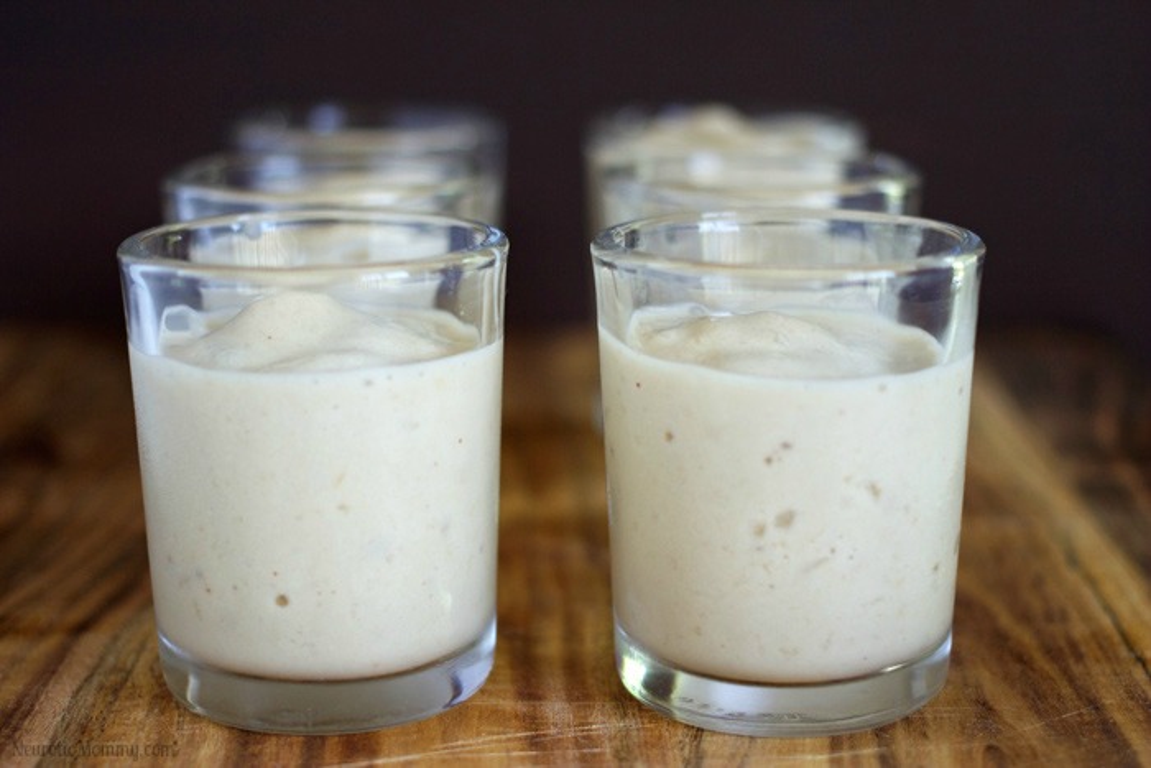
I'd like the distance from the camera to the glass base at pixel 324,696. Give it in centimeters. 36.7
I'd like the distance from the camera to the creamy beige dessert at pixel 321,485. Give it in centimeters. 35.8
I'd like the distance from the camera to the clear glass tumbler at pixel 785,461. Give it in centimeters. 35.4
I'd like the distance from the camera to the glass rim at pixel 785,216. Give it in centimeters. 39.0
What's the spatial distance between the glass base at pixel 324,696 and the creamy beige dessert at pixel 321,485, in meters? 0.033
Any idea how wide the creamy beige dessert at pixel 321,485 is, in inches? 2.0
